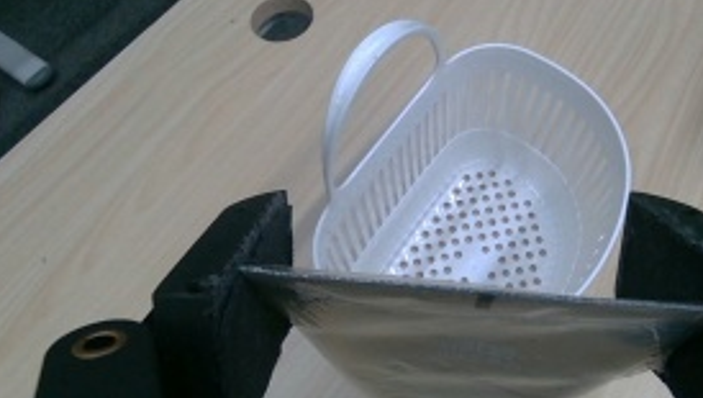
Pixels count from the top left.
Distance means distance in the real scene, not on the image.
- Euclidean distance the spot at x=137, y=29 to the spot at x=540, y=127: 1268 mm
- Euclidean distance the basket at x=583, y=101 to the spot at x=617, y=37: 176 mm
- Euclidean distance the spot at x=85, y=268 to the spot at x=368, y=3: 278 mm
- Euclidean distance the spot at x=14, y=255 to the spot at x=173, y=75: 161 mm
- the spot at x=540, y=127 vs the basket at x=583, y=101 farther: The spot at x=540, y=127
